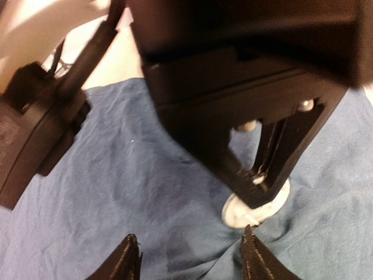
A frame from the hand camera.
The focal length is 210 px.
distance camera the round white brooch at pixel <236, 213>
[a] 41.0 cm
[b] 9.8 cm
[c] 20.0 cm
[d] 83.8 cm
b
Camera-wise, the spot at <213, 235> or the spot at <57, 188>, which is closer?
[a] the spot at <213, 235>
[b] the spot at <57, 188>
a
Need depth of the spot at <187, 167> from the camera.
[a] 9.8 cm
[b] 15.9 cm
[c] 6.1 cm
b
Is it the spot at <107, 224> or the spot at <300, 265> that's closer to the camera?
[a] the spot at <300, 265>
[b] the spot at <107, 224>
a
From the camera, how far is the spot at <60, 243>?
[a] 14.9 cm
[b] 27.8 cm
a
